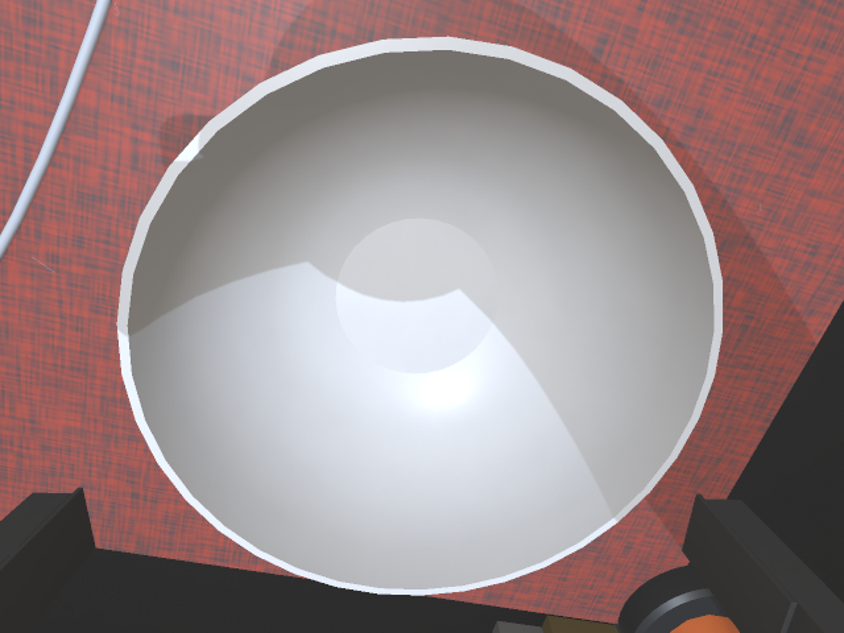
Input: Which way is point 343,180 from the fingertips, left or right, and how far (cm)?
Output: left 2.3
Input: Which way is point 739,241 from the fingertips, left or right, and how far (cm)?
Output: right 16.5
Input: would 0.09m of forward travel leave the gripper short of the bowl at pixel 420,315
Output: yep
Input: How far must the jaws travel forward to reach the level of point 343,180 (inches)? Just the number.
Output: 5.4
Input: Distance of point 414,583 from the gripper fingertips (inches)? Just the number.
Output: 5.1
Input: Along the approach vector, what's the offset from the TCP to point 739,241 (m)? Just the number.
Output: 0.163
